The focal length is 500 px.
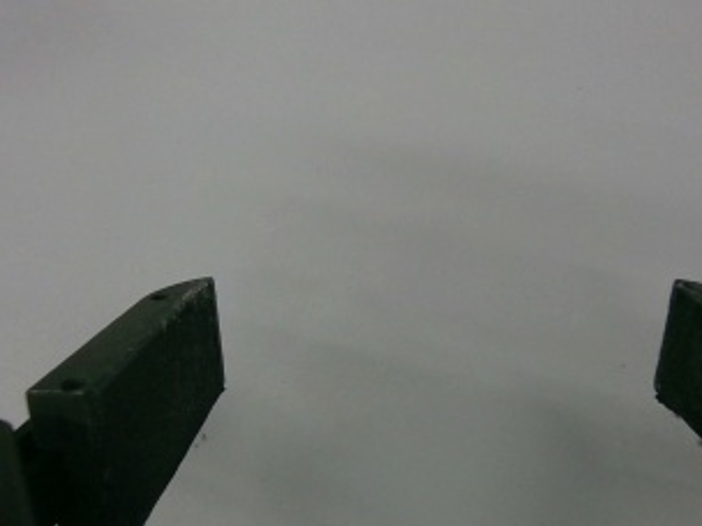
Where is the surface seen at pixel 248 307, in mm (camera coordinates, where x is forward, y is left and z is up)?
(130, 26, -12)

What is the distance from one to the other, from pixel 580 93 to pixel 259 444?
0.156 meters

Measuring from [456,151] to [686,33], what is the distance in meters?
0.123

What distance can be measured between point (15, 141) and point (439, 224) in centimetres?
13.4

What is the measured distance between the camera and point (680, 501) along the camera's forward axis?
101mm

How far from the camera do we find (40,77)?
181mm

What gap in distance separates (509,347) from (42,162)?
0.147 metres

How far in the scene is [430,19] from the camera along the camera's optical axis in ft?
0.650

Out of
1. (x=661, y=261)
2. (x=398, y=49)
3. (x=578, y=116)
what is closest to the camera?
(x=661, y=261)

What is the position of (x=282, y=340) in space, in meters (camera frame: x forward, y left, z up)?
(0.125, 0.016, -0.019)

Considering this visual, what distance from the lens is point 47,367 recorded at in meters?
0.124

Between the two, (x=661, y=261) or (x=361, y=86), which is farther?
(x=361, y=86)

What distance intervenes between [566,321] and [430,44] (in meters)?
0.120

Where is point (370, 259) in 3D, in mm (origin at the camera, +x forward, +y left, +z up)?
(137, -6, 1)

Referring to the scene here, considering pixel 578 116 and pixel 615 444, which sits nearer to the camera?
pixel 615 444

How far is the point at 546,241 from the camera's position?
139 millimetres

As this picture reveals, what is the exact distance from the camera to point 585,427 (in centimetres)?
11.1

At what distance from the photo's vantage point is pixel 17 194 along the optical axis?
153 millimetres

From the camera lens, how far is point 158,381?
74 mm

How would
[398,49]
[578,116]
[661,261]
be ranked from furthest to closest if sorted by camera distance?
[398,49] > [578,116] > [661,261]

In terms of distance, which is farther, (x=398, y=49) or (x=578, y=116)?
(x=398, y=49)

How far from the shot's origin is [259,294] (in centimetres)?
13.3

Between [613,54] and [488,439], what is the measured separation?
0.158m
